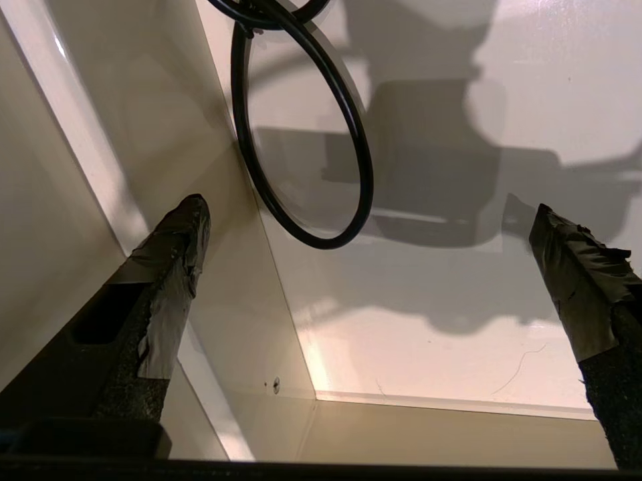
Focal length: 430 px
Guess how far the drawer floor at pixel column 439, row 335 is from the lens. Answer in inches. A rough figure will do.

8 inches from the camera.

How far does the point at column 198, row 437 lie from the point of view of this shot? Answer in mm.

The depth is 164 millimeters.

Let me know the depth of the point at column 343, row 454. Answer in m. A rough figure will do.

It's about 0.22 meters away.

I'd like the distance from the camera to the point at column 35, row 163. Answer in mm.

Approximately 107 millimeters.

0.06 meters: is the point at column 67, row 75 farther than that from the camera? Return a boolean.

True

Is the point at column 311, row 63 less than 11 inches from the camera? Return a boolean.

True

